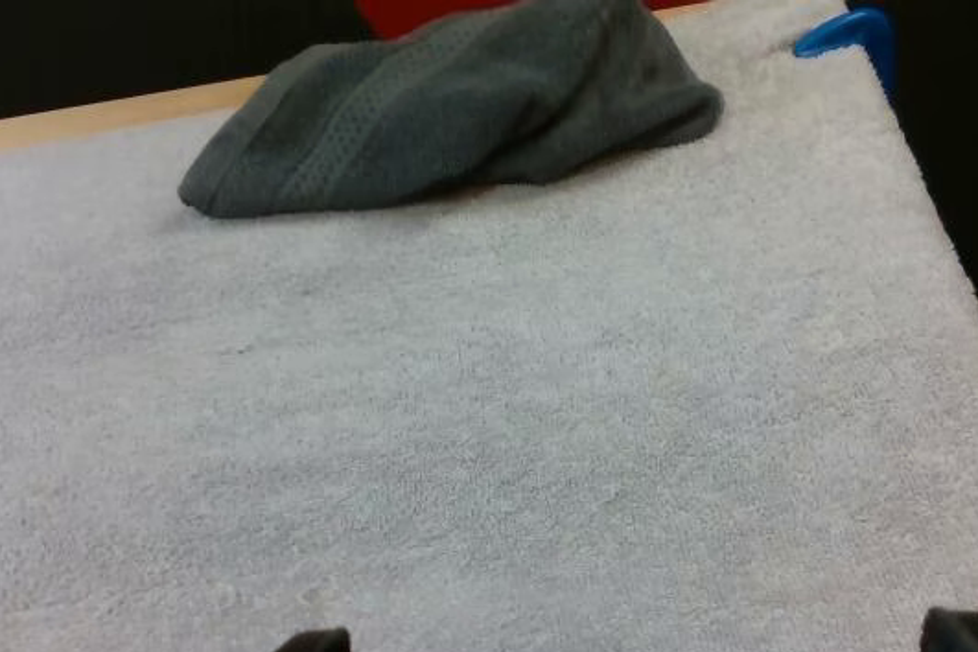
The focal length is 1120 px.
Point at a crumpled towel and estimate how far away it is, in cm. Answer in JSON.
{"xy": [454, 96], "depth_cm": 55.0}
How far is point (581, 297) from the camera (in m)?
0.510
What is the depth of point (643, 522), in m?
0.414
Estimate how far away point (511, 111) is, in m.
0.550
